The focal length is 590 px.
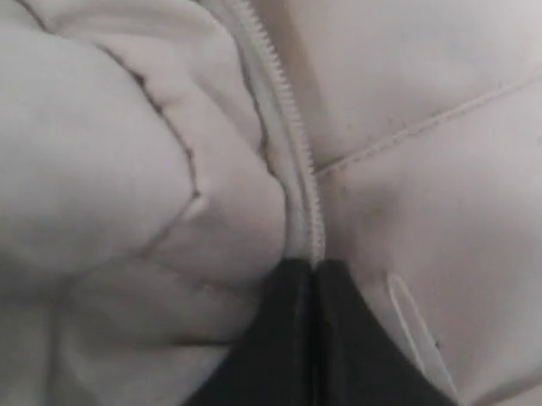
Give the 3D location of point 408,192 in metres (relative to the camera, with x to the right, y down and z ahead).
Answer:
(0.031, -0.002, 0.130)

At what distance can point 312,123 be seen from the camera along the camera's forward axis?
12.9cm

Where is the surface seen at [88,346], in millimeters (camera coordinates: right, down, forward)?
(-33, 26, 111)

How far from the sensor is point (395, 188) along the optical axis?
0.13 metres

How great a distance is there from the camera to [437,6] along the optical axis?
0.415ft

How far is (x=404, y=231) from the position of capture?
13.2 cm

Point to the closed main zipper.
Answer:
[270,92]

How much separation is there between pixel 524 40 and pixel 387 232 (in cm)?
5.4

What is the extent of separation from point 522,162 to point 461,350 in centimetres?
4.4

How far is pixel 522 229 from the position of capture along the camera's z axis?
131 millimetres

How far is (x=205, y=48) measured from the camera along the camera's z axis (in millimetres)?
106

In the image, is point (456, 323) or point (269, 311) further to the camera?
point (456, 323)

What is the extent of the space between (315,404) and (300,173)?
0.04m

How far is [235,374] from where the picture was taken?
80 millimetres

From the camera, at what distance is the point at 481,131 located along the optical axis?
130 millimetres

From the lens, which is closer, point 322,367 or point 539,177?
point 322,367

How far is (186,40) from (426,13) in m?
0.06
